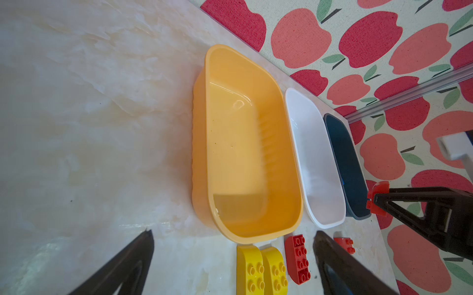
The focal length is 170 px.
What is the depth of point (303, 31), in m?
0.436
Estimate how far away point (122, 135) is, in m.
0.184
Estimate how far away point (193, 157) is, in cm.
22.1
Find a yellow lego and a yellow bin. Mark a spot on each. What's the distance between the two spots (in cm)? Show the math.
Yellow lego: at (250, 268), depth ≈ 21.0 cm
Yellow bin: at (247, 196), depth ≈ 26.4 cm
Difference in the image plane ≈ 7.1 cm
Depth difference = 26.4 - 21.0 = 5.4 cm
Distance = √(difference in the image plane² + depth difference²) = √(7.1² + 5.4²) = 8.9 cm
